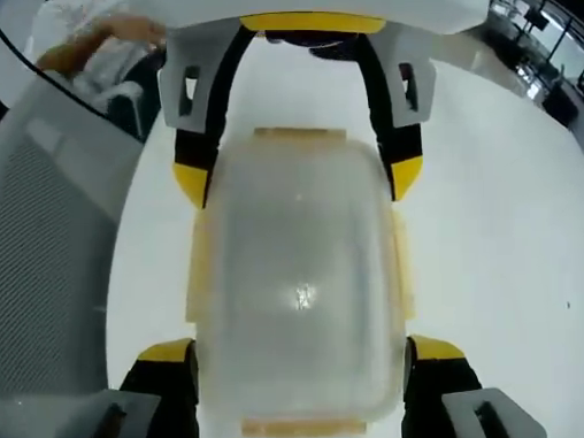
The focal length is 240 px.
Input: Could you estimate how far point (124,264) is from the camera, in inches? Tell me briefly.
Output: Depth: 7 inches.
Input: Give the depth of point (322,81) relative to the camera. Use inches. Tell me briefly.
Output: Roughly 11 inches from the viewpoint.
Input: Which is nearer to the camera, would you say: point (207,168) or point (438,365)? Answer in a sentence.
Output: That would be point (438,365).
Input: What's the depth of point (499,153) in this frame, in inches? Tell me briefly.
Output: 10 inches.
